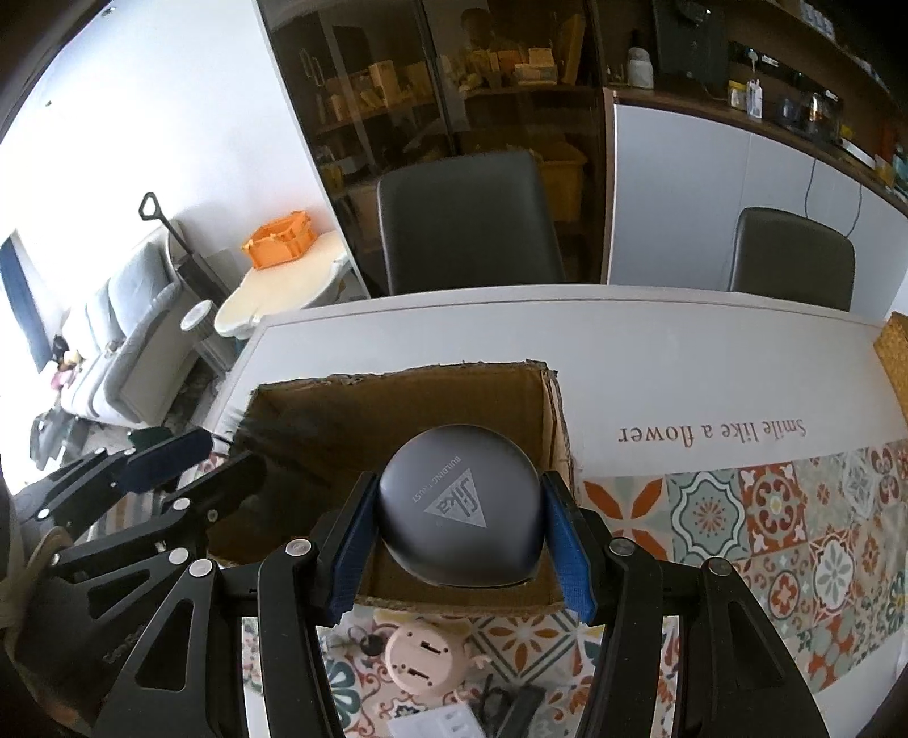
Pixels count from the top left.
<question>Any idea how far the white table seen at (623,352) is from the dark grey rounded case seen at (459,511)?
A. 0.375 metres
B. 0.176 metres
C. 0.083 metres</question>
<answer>A.</answer>
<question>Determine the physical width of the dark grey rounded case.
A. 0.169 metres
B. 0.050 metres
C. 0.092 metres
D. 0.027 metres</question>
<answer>B.</answer>
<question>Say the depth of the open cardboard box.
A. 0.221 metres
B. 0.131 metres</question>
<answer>A.</answer>
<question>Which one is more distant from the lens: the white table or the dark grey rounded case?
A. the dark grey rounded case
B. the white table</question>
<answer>B.</answer>
